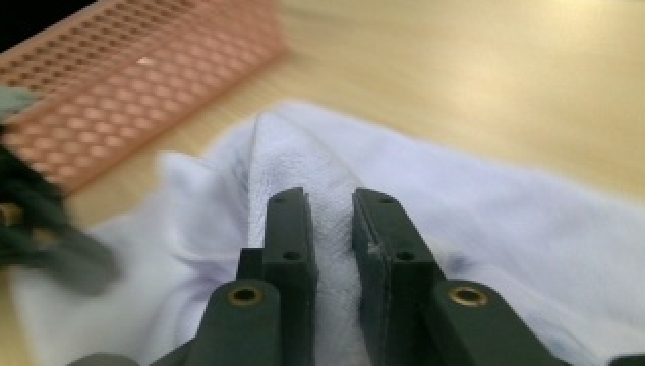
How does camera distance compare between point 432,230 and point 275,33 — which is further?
point 275,33

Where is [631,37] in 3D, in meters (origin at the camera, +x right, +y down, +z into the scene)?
(0.222, -0.105, 0.339)

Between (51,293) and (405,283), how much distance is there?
11.77 inches

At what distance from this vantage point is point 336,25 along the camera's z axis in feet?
1.615

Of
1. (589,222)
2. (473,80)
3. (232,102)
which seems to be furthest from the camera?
(232,102)

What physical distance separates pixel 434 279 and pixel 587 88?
0.292 metres

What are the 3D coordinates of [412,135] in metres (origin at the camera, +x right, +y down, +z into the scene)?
(0.063, -0.034, 0.322)

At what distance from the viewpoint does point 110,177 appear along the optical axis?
38.5 cm

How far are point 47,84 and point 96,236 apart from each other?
27.3 centimetres

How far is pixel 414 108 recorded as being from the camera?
0.345 m

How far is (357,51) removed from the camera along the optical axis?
43.6 centimetres

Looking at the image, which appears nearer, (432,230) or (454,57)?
(432,230)

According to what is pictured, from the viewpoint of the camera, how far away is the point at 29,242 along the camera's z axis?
0.259 metres

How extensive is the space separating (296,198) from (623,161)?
232mm

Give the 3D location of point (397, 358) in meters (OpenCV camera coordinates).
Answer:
(0.013, 0.031, 0.078)

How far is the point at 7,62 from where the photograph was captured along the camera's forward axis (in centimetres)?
46.3

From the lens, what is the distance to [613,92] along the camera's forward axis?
301 mm

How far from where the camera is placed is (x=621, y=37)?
34.2 cm

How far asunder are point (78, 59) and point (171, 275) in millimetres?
362

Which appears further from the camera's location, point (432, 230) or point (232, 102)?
point (232, 102)

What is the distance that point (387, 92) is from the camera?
370mm

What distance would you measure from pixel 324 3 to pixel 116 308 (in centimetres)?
43.0

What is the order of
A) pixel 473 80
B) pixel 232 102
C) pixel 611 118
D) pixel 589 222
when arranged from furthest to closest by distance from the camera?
pixel 232 102 → pixel 473 80 → pixel 611 118 → pixel 589 222
